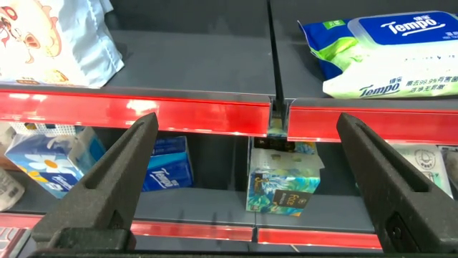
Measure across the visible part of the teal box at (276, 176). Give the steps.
True span ~ 13.4 cm
Opposite edges: (248, 175), (319, 180)
Span in pixels = sqrt((319 - 248)**2 + (180 - 175)**2) = 71 px
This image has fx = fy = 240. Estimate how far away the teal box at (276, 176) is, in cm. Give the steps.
Depth = focal length * true span / span in pixels = 240 * 13.4 / 71 = 45.3 cm
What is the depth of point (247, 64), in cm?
28.8
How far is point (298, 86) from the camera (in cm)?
26.4
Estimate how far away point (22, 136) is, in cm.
48.7
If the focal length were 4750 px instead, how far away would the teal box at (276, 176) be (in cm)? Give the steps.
Depth = focal length * true span / span in pixels = 4750 * 13.4 / 71 = 896.5 cm
